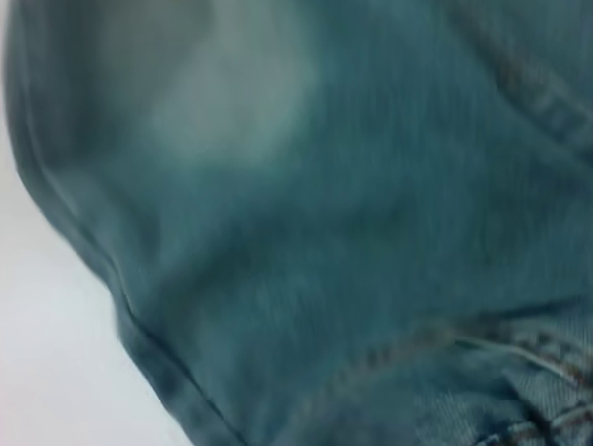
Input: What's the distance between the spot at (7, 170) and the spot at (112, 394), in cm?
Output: 14.1
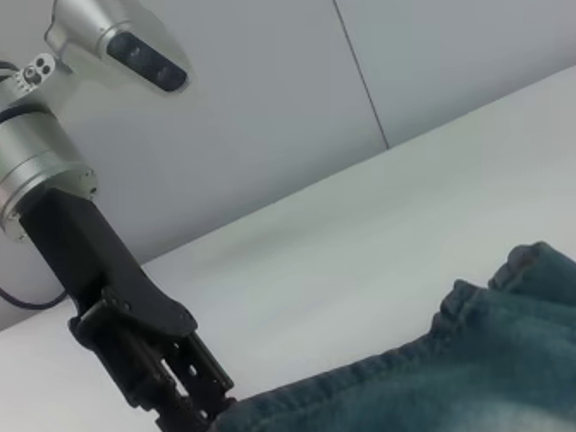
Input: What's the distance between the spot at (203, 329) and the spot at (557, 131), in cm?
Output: 31.2
